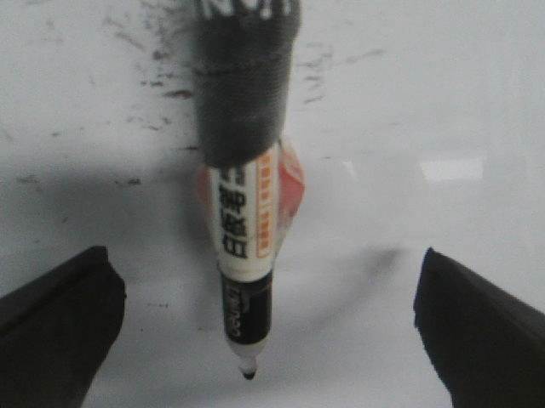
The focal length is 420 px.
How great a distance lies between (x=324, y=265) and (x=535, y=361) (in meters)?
0.088

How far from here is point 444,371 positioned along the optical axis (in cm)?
9.4

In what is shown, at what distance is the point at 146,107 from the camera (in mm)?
109

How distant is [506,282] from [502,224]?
1.22 inches

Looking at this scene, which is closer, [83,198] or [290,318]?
[83,198]

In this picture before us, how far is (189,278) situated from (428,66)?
0.347ft

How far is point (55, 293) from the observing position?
2.85 inches

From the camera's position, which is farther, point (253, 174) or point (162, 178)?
point (162, 178)

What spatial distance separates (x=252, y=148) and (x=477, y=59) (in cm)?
6.1

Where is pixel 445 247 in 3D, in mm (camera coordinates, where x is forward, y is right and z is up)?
(144, 59, -21)

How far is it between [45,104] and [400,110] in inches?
3.65

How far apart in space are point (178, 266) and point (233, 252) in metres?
0.054

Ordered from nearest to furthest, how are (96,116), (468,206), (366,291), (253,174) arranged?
(253,174) → (96,116) → (468,206) → (366,291)

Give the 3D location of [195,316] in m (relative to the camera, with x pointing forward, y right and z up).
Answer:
(0.169, -0.031, -0.053)

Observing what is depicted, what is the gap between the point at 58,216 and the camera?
5.22 inches

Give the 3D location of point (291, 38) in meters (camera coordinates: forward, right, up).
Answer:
(0.089, 0.004, 0.031)

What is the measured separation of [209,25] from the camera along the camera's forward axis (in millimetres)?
76

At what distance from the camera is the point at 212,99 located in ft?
0.271

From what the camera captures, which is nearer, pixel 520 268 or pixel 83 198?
pixel 83 198

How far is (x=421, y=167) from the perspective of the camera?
123 millimetres

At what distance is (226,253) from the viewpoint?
0.337 ft

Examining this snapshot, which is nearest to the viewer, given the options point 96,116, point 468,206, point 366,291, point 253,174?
point 253,174

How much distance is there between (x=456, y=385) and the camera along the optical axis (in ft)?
0.294
